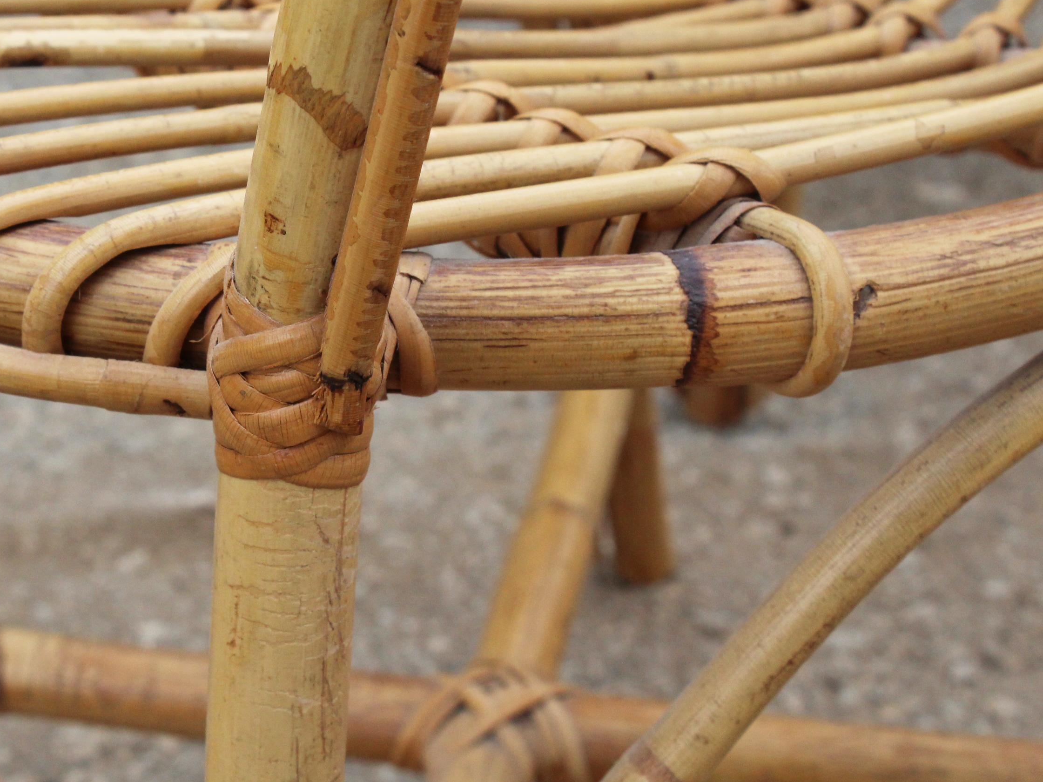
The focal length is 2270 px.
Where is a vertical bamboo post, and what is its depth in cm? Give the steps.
Position in the image: (641, 502)
Opposite edges: (638, 389), (643, 584)
Apparent size = sqrt((643 - 638)^2 + (584 - 389)^2) = 195 px
Actual size: about 9.0 cm
Depth = focal length * actual size / apparent size = 2270 * 9.0 / 195 = 104.8 cm
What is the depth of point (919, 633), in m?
1.038
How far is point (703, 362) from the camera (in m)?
0.495
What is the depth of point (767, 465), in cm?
117.7
